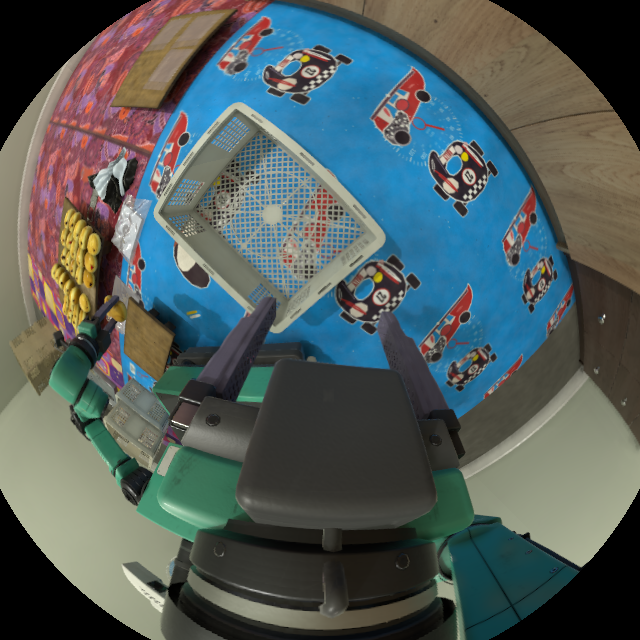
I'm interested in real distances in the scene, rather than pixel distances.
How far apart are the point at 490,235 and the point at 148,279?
1.03 meters

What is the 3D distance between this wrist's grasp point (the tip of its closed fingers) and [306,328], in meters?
0.43

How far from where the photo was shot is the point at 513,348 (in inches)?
23.27

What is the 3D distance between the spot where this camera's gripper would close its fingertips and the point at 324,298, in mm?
387

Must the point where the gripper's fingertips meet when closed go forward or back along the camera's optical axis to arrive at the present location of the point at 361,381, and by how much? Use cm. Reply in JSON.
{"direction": "back", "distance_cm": 12.3}

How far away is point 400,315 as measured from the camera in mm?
562

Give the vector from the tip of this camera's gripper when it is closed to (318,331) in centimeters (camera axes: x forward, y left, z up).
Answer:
(43.0, 1.0, -3.6)

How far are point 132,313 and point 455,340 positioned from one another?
39.60 inches

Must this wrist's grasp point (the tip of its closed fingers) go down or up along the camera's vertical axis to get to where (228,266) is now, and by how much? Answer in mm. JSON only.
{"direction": "up", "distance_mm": 113}

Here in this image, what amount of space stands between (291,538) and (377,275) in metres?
0.53

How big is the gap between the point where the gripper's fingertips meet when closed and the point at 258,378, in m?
0.34

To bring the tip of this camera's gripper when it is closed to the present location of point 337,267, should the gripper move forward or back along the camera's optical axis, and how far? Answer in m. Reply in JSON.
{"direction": "forward", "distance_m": 0.266}

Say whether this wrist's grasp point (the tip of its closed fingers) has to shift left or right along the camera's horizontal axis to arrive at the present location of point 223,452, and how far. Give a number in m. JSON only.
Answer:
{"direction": "left", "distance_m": 0.031}

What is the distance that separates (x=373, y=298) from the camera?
0.54m

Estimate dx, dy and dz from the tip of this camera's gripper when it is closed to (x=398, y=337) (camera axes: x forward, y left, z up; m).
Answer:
(-0.039, -0.043, -0.016)

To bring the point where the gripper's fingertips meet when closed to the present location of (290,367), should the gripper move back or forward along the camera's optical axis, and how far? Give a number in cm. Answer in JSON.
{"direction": "back", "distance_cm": 12.1}

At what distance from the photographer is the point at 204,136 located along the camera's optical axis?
0.26 meters

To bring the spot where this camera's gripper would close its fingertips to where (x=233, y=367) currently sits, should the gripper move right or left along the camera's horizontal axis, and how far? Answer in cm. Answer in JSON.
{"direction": "left", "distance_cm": 4.5}

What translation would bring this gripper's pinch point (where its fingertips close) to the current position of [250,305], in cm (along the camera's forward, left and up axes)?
(24.4, 14.3, 2.4)

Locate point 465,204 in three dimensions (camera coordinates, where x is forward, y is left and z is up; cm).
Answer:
(40.8, -36.5, 29.0)
